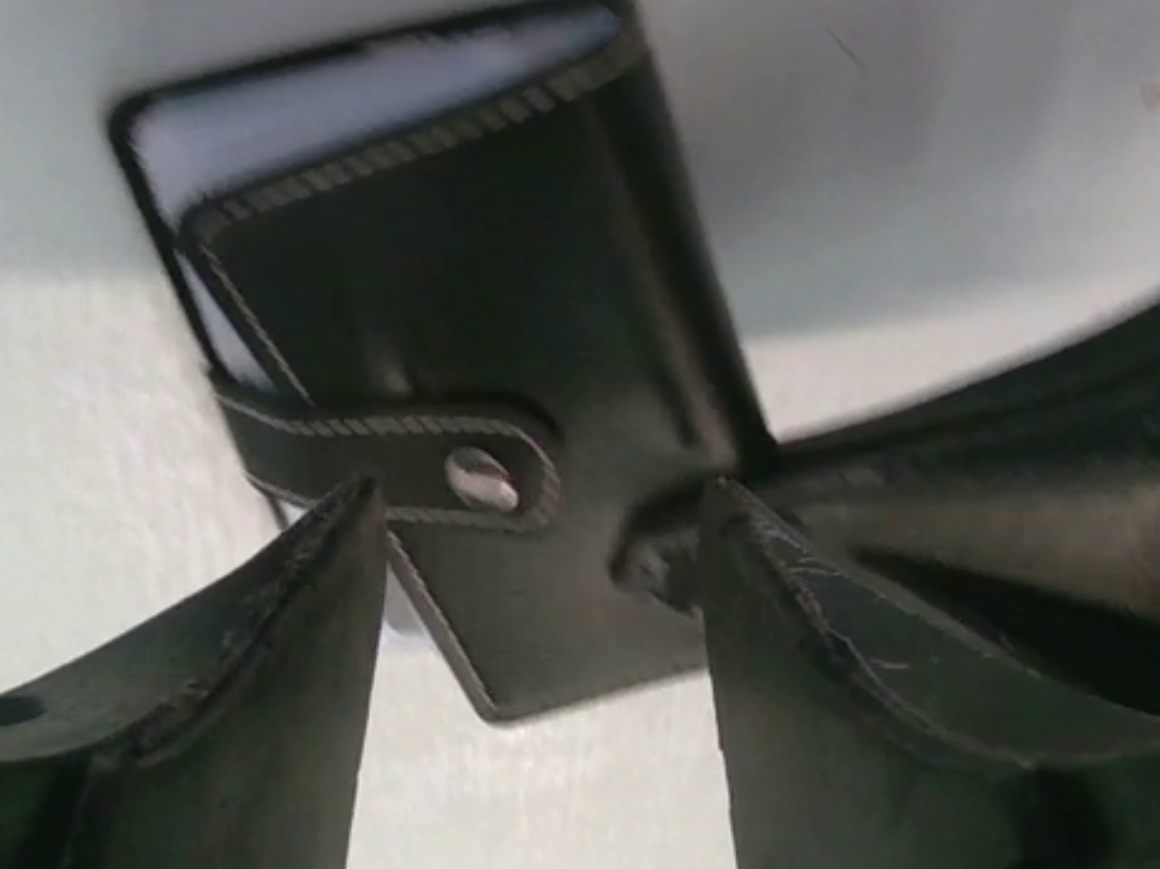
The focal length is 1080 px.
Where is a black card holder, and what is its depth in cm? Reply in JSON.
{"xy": [415, 199], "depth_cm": 13.7}
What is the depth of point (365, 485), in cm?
14.0
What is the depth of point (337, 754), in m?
0.112
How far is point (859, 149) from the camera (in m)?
0.192
